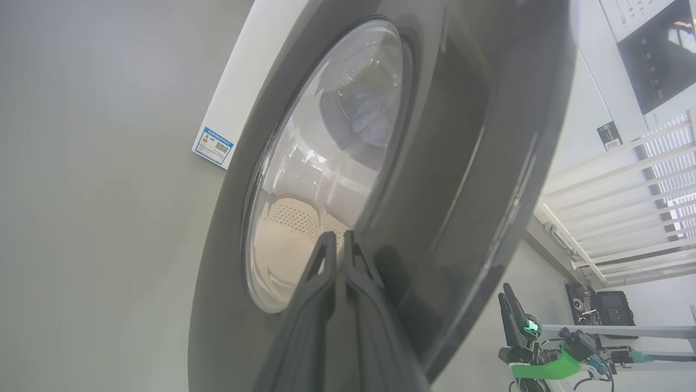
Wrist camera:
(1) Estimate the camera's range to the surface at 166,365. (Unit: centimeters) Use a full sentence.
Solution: The surface at 166,365 has a depth from the camera of 48.0 cm.
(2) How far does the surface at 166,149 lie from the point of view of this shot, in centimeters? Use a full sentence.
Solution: The surface at 166,149 sits 63.9 cm from the camera.
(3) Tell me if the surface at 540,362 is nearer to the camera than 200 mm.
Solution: no
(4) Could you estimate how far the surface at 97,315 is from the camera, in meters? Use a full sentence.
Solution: From where the picture was taken, the surface at 97,315 is about 0.447 m away.
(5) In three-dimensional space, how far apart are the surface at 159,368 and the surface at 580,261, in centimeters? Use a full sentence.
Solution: The Euclidean distance from the surface at 159,368 to the surface at 580,261 measures 382.5 cm.
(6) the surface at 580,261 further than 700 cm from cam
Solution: no
